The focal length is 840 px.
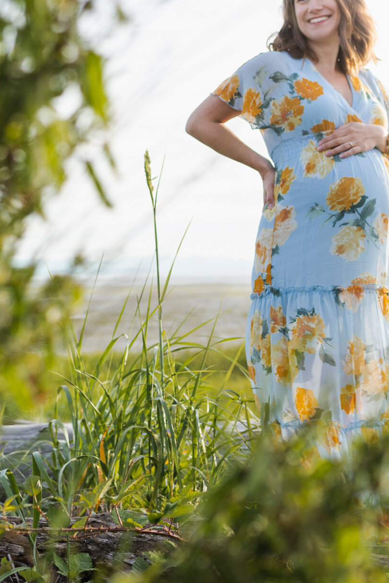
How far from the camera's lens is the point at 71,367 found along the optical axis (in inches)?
124

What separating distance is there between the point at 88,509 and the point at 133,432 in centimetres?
37

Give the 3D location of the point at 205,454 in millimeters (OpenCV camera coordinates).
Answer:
(36, 560, 2984)

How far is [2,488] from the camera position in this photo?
3.39m

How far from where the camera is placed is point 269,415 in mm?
1484

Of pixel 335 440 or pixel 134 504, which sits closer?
pixel 134 504

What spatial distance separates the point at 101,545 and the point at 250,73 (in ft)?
7.76

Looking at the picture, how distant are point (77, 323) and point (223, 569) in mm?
3516

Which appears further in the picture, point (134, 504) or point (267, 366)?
point (267, 366)

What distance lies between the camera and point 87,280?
1.37 m

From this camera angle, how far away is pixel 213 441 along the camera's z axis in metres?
3.05

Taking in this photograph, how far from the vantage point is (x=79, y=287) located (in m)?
0.96

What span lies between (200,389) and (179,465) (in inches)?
29.3

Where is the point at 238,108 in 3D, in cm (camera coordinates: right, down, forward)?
(21, -89, 404)

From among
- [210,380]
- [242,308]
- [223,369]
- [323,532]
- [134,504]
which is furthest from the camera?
[242,308]

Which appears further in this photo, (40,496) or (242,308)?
(242,308)

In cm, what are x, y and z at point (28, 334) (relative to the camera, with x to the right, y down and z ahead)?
(-18, 5, 93)

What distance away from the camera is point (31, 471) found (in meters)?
3.44

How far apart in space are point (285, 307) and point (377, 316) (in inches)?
15.9

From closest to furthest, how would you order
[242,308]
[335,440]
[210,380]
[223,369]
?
[335,440], [210,380], [223,369], [242,308]

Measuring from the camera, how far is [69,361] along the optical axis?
11.2 feet

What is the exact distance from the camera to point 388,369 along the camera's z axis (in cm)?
385

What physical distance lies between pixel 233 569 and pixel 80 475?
1.93 meters
